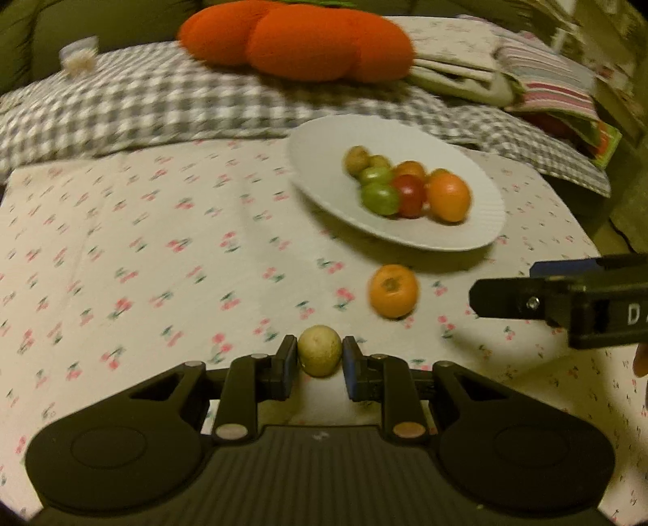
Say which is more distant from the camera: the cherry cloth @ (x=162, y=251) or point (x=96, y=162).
Point (x=96, y=162)
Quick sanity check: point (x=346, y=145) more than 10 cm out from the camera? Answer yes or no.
Yes
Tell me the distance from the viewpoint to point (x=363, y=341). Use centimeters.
~18.6 cm
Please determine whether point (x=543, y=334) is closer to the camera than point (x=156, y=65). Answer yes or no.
Yes
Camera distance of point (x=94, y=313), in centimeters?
~16.4 cm
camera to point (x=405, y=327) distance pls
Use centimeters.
~19.7 cm
